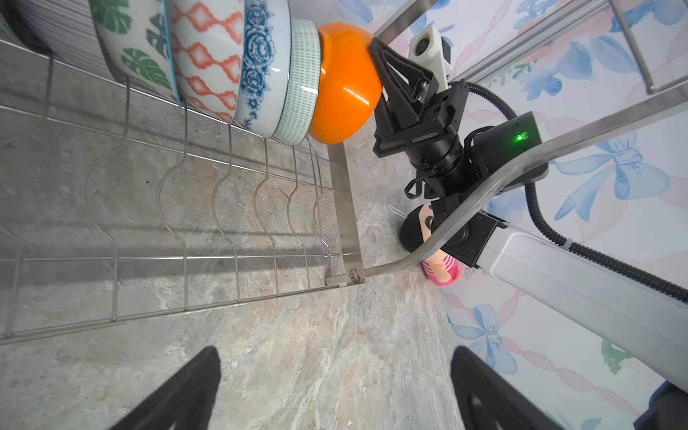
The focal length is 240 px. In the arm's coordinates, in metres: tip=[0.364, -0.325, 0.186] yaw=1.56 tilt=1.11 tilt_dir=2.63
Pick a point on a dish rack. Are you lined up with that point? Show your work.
Dish rack: pixel (321, 264)
Going straight down, the gripper lands at: (193, 351)
Offset right in the image ≈ 0.139 m
Offset up in the image ≈ 0.096 m
Image right, in the arm's axes = (cos(yaw), sin(yaw)) = (cos(1.56), sin(1.56)) = (0.011, 1.000)
Image up, in the arm's axes = (-sin(yaw), cos(yaw)) = (-1.000, 0.011)
Move = offset right × image right + offset up × image up = 0.139 × (0.011, 1.000) + 0.096 × (-1.000, 0.011) = (-0.094, 0.140) m
New position = tip + move = (0.364, -0.325) + (-0.094, 0.140) = (0.270, -0.185) m
Distance to move = √((-0.094)² + 0.140²) = 0.169 m
Lined up (within 0.02 m)? 0.169 ≥ 0.02, so no
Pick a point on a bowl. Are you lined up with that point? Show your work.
Bowl: pixel (349, 91)
Going straight down, the gripper lands at: (193, 351)
Offset right in the image ≈ 0.045 m
Offset up in the image ≈ 0.206 m
Image right, in the arm's axes = (cos(yaw), sin(yaw)) = (cos(1.56), sin(1.56)) = (0.011, 1.000)
Image up, in the arm's axes = (-sin(yaw), cos(yaw)) = (-1.000, 0.011)
Move = offset right × image right + offset up × image up = 0.045 × (0.011, 1.000) + 0.206 × (-1.000, 0.011) = (-0.206, 0.047) m
New position = tip + move = (0.364, -0.325) + (-0.206, 0.047) = (0.158, -0.278) m
Distance to move = √((-0.206)² + 0.047²) = 0.211 m
Lined up (within 0.02 m)? 0.211 ≥ 0.02, so no
